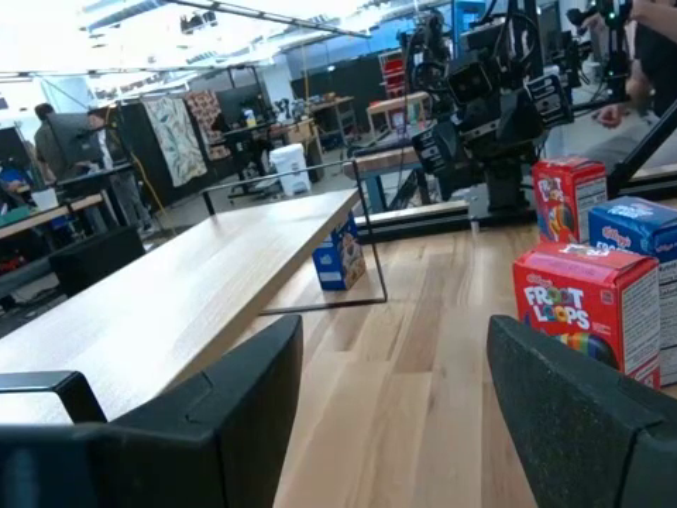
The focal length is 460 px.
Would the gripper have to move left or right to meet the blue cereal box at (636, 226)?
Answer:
right
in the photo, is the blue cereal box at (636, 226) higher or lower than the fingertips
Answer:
higher
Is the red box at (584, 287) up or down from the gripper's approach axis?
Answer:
down
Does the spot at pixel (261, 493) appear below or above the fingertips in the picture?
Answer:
below
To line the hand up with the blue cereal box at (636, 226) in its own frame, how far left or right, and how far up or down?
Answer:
17.3 cm to the right and 2.8 cm down
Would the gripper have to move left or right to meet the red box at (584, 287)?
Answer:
right
